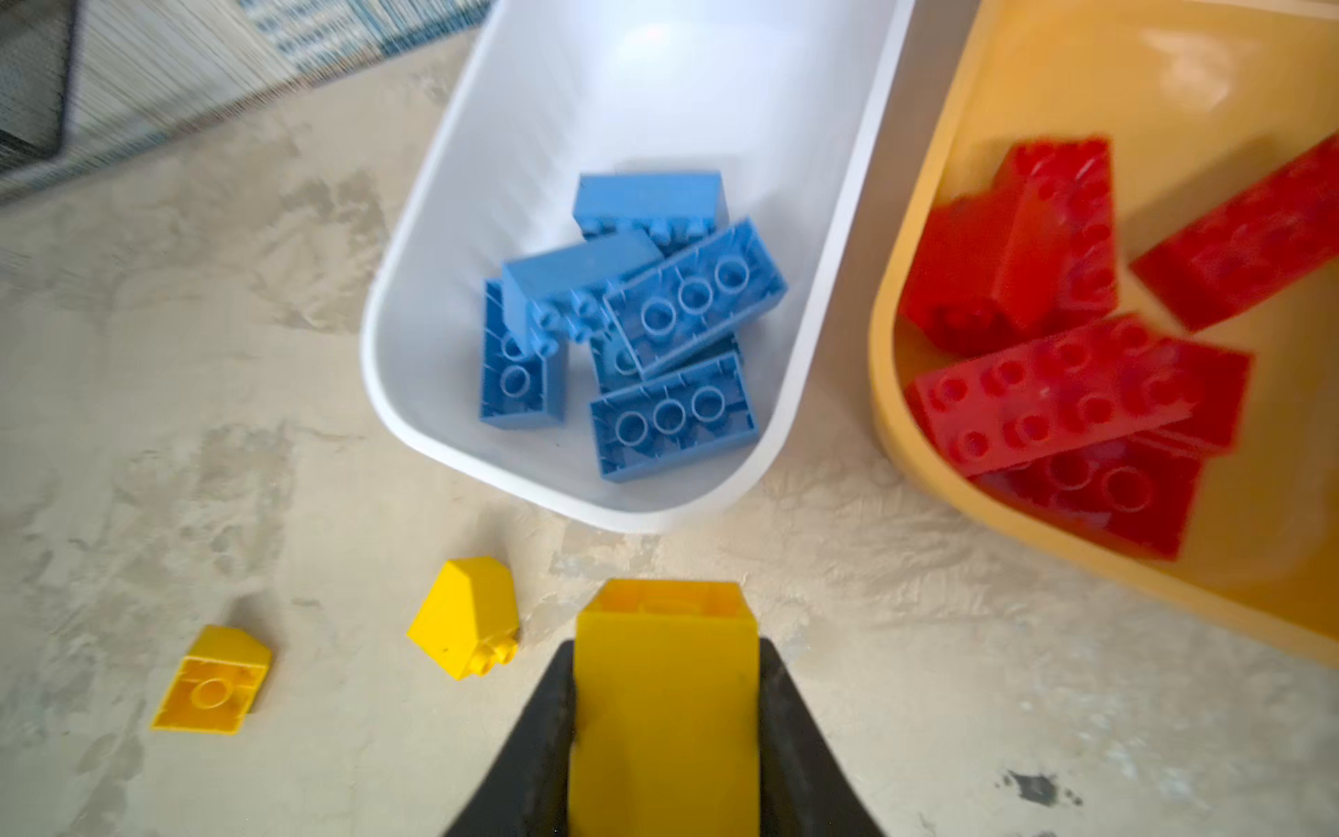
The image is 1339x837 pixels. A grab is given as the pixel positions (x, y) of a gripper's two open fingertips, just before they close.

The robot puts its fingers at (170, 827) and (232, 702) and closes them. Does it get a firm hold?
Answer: No

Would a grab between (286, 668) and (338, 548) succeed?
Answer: No

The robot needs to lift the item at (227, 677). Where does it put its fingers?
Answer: [[186, 734], [289, 626]]

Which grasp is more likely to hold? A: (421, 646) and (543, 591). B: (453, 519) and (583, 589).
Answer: A

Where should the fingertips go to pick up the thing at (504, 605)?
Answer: [[483, 530], [504, 694]]

